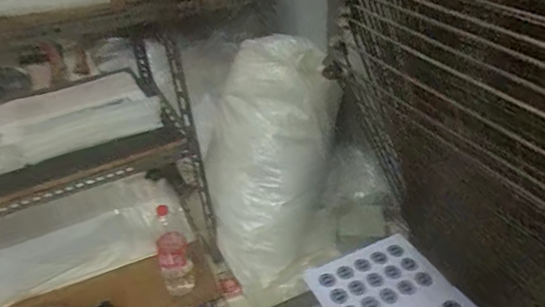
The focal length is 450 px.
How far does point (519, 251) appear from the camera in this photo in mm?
1090

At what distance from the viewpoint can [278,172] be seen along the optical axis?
133.4 cm

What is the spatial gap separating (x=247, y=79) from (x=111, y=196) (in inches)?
25.41

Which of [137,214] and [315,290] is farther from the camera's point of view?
[137,214]

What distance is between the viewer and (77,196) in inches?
61.42

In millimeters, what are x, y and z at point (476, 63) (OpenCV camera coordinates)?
(437, -193, 969)

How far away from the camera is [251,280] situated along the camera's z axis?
52.18 inches

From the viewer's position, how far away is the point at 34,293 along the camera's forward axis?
1311mm

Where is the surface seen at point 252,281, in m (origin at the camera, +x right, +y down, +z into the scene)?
(-0.058, 0.376, 1.325)

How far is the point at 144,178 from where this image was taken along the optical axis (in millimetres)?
1687

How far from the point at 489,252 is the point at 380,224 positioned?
44.1cm

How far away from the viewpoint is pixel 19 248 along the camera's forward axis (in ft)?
4.472

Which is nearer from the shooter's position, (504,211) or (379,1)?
(379,1)

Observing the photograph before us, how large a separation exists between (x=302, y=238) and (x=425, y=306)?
461mm

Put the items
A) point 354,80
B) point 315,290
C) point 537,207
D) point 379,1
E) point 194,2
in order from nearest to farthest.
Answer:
point 379,1, point 354,80, point 537,207, point 315,290, point 194,2

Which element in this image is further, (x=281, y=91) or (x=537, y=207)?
(x=281, y=91)

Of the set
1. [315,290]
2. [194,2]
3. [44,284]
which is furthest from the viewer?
[194,2]

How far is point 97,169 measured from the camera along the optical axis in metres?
1.094

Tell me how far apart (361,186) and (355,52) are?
75.0cm

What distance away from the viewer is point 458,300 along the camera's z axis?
1.125 m

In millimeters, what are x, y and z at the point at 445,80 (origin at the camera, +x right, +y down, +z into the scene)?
(377, -160, 987)

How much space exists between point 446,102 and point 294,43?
484mm

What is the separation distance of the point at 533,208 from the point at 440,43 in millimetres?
452
